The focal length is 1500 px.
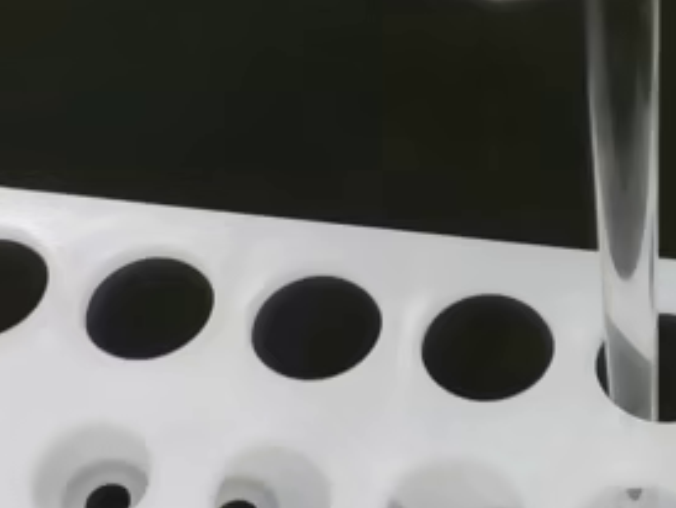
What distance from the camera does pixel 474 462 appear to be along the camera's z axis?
229mm

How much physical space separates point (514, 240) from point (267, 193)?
0.063 metres

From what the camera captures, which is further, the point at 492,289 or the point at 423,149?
the point at 423,149

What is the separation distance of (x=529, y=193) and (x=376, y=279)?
0.124m

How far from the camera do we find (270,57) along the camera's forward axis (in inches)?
15.86

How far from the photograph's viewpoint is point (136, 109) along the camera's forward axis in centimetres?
39.8

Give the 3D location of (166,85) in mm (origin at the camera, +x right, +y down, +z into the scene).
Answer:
(-44, -44, 402)

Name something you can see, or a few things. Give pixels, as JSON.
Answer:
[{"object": "glass rod", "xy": [630, 196]}]

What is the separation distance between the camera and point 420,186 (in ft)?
1.222

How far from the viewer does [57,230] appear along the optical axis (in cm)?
26.5

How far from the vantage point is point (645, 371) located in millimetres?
226

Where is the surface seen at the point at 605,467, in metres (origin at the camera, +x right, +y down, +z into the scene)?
(0.041, 0.032, 0.225)

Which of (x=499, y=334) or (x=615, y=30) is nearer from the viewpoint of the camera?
(x=615, y=30)

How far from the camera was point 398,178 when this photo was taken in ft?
1.230

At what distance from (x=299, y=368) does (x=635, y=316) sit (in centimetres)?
14.0

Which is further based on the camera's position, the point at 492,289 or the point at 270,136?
the point at 270,136

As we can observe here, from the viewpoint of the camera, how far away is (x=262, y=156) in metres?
0.384

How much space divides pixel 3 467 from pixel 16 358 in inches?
0.78
